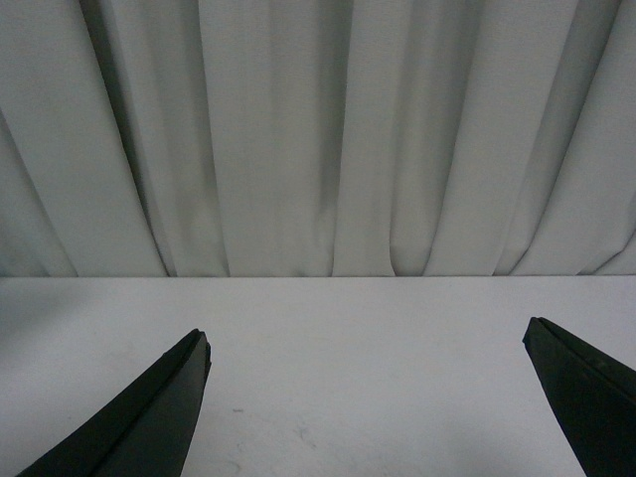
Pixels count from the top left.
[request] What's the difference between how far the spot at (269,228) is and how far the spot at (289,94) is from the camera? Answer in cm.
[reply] 10.3
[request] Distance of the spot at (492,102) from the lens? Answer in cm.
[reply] 39.4
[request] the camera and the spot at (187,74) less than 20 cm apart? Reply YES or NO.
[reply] NO
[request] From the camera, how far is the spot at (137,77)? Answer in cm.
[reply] 39.2
